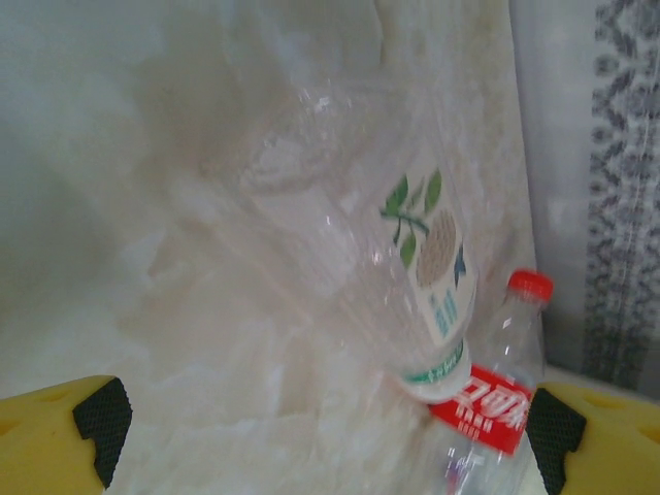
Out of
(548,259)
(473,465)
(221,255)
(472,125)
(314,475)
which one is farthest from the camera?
(548,259)

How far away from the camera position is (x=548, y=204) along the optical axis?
40.1 centimetres

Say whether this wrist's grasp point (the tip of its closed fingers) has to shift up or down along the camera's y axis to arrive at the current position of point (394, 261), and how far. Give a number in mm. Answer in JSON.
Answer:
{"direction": "up", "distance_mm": 31}

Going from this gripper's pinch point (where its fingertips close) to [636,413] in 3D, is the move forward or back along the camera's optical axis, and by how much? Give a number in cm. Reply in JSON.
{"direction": "back", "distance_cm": 1.9}

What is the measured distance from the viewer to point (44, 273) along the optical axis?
10.2cm

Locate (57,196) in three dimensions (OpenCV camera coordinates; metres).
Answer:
(-0.066, -0.014, 0.100)

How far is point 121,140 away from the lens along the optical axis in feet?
0.352

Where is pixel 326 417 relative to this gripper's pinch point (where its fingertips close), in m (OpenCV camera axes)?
(0.001, 0.052, 0.116)

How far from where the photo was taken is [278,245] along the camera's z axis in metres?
0.157

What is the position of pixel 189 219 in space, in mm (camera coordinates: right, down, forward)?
(-42, -10, 127)

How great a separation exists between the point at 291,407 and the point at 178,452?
55 millimetres

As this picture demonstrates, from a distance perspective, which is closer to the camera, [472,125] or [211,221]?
[211,221]

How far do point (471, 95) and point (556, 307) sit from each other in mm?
406

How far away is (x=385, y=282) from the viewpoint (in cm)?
11.0

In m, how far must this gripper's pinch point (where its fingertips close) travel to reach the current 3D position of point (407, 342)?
0.047

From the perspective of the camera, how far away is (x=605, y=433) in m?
0.071

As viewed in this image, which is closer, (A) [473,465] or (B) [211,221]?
(B) [211,221]

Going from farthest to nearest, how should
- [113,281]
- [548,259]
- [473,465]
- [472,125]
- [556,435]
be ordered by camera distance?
[548,259] → [473,465] → [472,125] → [113,281] → [556,435]

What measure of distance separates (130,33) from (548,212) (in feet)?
1.357

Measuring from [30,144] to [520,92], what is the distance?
337 millimetres

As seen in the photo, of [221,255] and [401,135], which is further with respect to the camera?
[221,255]

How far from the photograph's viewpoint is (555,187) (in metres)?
0.381

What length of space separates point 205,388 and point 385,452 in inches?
6.72

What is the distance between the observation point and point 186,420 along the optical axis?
145mm

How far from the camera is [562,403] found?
8.2cm

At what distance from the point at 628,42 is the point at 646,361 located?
43.9 centimetres

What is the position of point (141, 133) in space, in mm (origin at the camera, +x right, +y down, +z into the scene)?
(-50, -32, 111)
